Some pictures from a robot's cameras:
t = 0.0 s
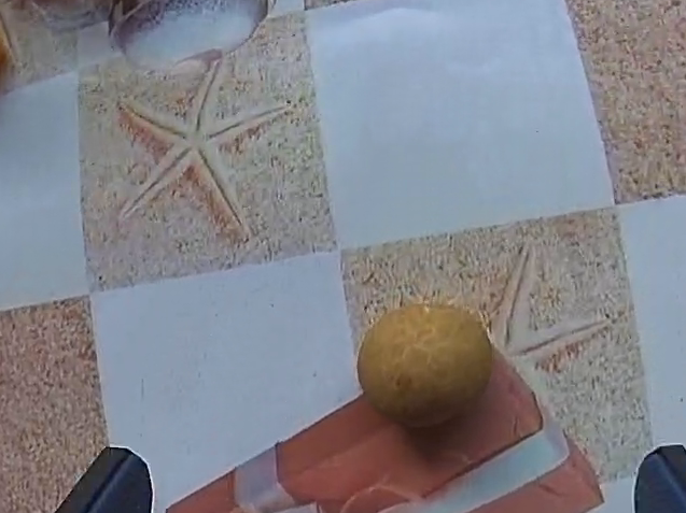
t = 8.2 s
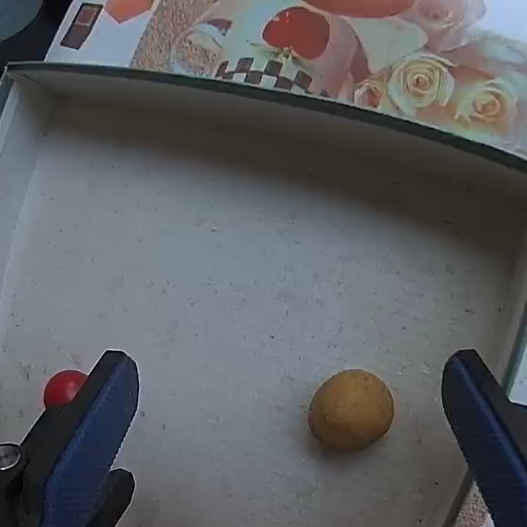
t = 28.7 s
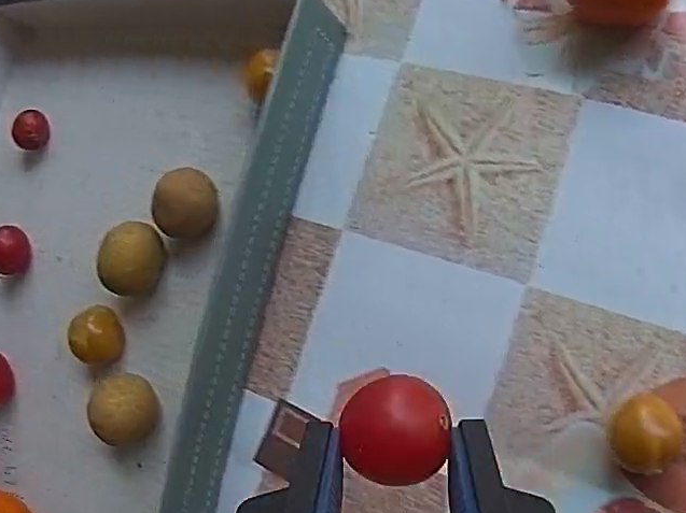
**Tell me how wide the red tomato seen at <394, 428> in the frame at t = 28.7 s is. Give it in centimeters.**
2.1 cm

